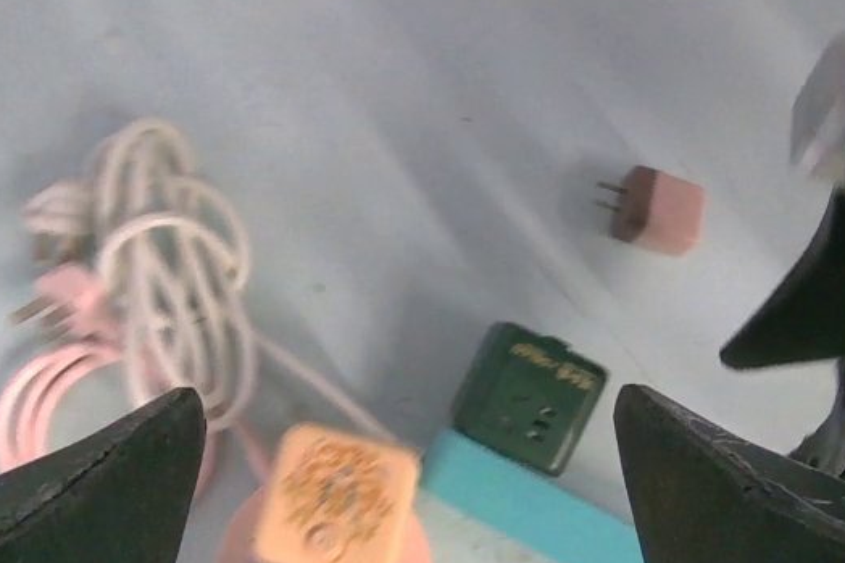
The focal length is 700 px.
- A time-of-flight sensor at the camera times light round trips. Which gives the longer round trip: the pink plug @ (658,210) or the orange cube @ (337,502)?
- The pink plug.
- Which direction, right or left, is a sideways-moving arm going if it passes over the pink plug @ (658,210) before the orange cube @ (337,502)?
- Left.
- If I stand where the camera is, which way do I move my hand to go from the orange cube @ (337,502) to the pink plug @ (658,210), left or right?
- Right.
